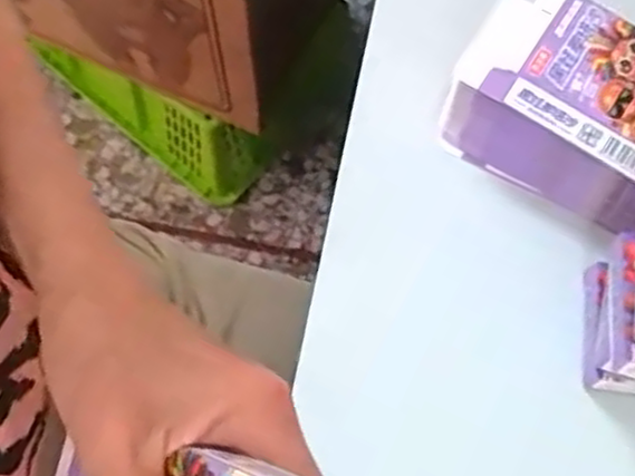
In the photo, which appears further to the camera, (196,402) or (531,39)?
(531,39)

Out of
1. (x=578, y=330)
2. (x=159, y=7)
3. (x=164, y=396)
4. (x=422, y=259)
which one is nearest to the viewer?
(x=164, y=396)

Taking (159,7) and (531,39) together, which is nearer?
(531,39)

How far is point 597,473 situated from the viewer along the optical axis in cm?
40.6

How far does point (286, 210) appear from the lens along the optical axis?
46.21 inches

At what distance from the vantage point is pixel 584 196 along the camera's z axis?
44.1cm

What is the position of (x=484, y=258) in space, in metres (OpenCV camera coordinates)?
(0.099, 0.012, 0.456)

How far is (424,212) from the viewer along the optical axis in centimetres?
47.4

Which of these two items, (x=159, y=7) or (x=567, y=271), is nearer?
(x=567, y=271)

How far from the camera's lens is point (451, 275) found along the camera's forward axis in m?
0.463

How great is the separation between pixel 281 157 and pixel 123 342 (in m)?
0.967

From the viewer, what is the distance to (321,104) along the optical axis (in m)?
1.192

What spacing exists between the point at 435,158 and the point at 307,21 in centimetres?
46.5

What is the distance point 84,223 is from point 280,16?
26.02 inches

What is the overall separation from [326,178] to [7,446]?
910 mm

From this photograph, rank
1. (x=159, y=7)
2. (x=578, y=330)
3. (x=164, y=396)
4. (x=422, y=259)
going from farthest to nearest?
(x=159, y=7) → (x=422, y=259) → (x=578, y=330) → (x=164, y=396)

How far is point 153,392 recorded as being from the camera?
0.815 ft

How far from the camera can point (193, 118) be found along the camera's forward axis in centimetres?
106.2

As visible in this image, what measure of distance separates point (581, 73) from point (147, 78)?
690mm

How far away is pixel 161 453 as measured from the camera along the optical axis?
0.243m

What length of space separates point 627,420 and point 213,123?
75.8cm

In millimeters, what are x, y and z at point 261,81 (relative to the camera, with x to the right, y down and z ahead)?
(-69, -194, 965)

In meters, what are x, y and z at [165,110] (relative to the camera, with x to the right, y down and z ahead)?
(-0.208, -0.175, 1.073)
